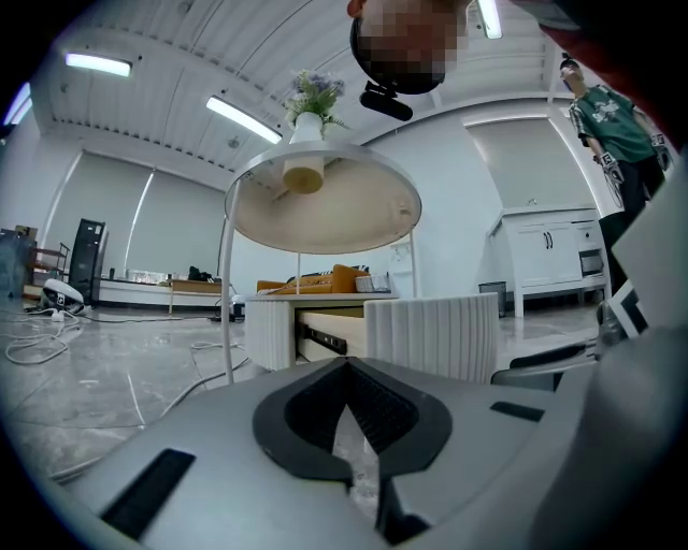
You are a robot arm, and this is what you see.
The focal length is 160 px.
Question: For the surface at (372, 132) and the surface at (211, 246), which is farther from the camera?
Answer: the surface at (211, 246)

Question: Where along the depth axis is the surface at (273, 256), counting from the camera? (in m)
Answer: 3.26 m

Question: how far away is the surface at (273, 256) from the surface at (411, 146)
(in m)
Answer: 3.14 m

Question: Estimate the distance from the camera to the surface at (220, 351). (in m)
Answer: 0.49 m

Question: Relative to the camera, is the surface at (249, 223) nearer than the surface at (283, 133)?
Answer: yes

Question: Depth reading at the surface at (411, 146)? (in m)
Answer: 1.80 m

